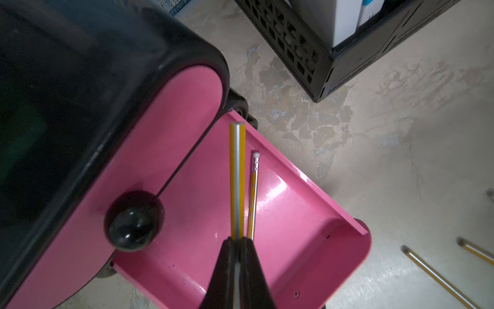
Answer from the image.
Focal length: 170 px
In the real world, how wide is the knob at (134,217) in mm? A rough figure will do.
Just about 27 mm.
